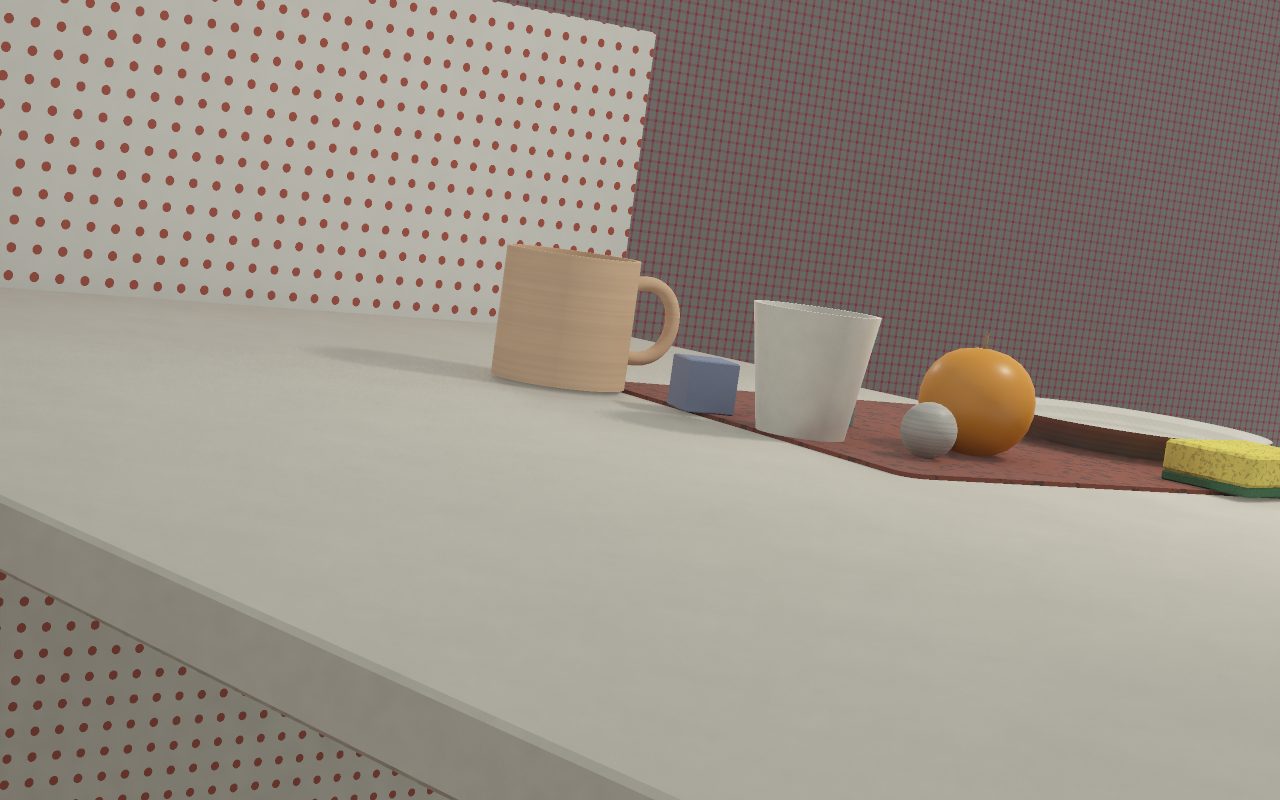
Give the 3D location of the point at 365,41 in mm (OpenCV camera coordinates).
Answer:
(-227, -297, 1802)

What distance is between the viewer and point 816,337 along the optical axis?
4.276 feet

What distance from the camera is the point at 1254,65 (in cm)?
644.3

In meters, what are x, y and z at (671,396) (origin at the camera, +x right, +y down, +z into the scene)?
(0.020, -0.002, 1.410)

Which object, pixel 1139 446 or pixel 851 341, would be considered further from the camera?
pixel 1139 446

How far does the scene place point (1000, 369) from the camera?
4.372 ft

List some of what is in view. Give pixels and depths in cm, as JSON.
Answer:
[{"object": "cup", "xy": [809, 368], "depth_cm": 130.8}, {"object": "mug", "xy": [574, 318], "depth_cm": 142.0}]

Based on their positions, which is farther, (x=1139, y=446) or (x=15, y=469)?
(x=1139, y=446)

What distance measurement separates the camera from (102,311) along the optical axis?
5.075ft

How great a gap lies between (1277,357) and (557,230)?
16.862 feet

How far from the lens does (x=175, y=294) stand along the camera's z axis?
5.657ft

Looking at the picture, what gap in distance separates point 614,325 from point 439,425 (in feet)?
0.95

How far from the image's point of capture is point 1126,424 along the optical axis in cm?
161.8

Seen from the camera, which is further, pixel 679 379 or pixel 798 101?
pixel 798 101

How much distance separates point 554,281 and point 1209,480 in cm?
43.4

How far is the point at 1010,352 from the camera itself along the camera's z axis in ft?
20.09

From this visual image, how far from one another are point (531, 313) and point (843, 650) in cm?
72.8

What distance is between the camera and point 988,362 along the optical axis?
1.33m
